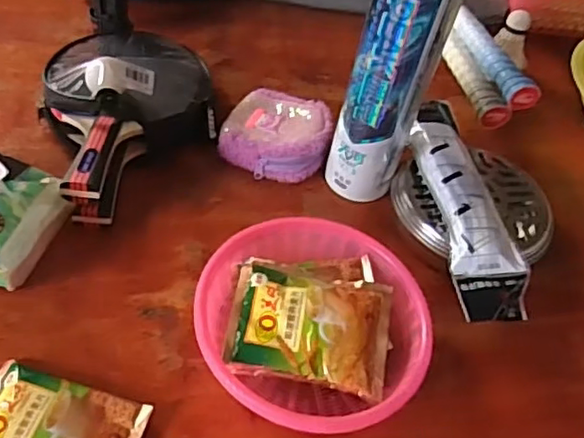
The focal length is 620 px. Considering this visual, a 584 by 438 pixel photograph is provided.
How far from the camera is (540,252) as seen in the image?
561 mm

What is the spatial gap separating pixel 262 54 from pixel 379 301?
1.282 feet

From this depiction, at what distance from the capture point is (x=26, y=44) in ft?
2.250

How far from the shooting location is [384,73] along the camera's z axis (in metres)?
0.495

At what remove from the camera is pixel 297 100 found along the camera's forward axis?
631 millimetres

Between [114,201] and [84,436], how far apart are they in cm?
21.1

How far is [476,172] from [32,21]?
541 mm

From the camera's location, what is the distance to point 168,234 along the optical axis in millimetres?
545

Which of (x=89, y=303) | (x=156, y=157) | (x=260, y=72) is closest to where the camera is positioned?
(x=89, y=303)

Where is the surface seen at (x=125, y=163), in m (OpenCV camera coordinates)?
(-0.158, -0.053, 0.572)

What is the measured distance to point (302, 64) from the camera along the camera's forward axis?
0.743 metres

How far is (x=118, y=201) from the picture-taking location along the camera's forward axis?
55.3cm

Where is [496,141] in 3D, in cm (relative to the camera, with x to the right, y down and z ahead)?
(22.8, -8.8, 70.0)

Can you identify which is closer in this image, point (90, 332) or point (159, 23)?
point (90, 332)

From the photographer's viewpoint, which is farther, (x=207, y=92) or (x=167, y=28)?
(x=167, y=28)

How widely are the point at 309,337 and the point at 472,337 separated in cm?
15.0

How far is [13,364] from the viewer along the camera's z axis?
0.443m

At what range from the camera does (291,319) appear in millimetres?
448

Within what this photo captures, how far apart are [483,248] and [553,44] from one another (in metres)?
0.465

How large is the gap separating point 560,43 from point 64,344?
727mm

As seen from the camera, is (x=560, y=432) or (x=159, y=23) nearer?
(x=560, y=432)

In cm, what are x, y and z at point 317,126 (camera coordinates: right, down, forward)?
(2.5, -9.2, 60.4)

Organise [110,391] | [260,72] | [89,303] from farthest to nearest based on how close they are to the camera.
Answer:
1. [260,72]
2. [89,303]
3. [110,391]
